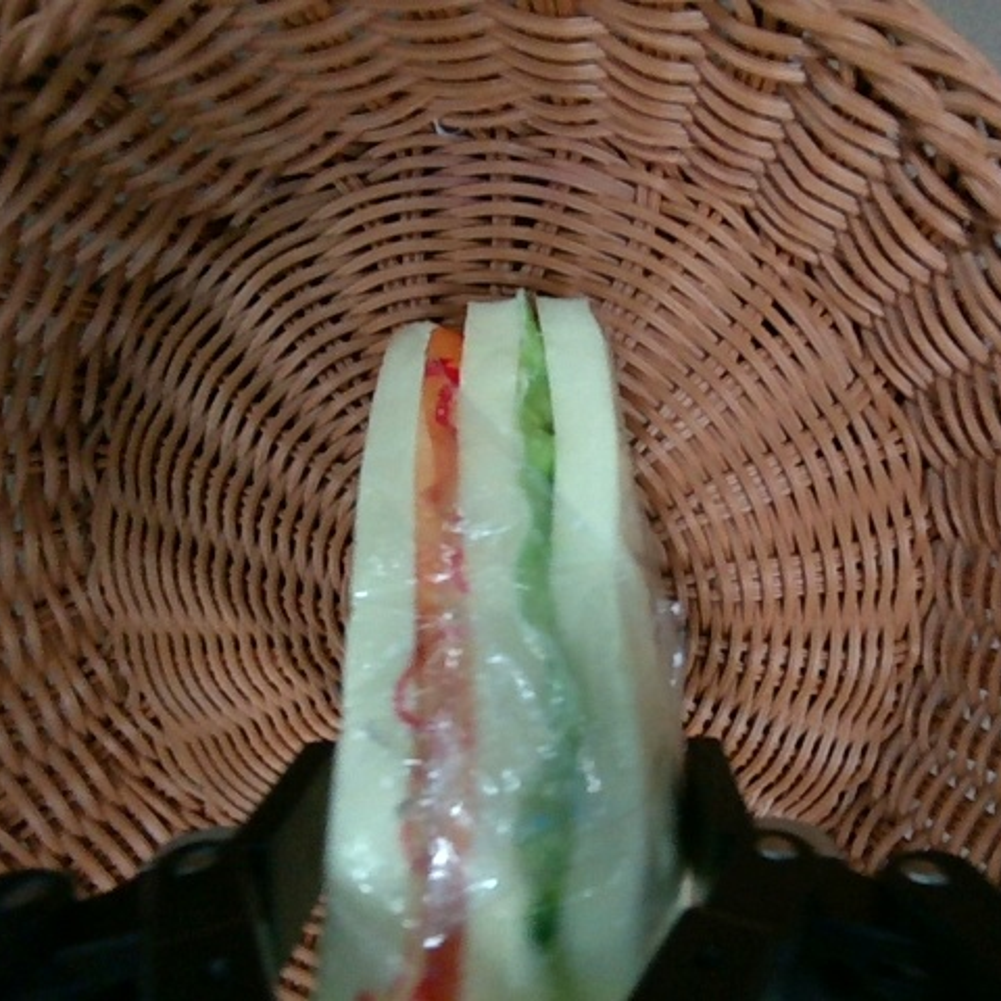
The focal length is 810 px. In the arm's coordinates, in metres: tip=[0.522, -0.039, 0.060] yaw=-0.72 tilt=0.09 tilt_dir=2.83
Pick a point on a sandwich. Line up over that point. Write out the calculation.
Sandwich: at (501, 689)
Going straight down, the gripper lands at: (556, 770)
Error right in the picture: about -0.004 m
Error up in the picture: about 0.030 m
Picture right, in the arm's axes = (cos(yaw), sin(yaw)) = (cos(-0.72), sin(-0.72)) = (0.752, -0.659)
Picture up, in the arm's axes = (-sin(yaw), cos(yaw)) = (0.659, 0.752)
Move = error right * picture right + error up * picture up = -0.004 * (0.752, -0.659) + 0.030 * (0.659, 0.752) = (0.017, 0.025) m
Goal = tip + move = (0.522, -0.039) + (0.017, 0.025) = (0.539, -0.014) m
Distance to move = sqrt(0.017^2 + 0.025^2) = 0.030 m
Already lined up (within 0.02 m)? 0.030 >= 0.02, so no
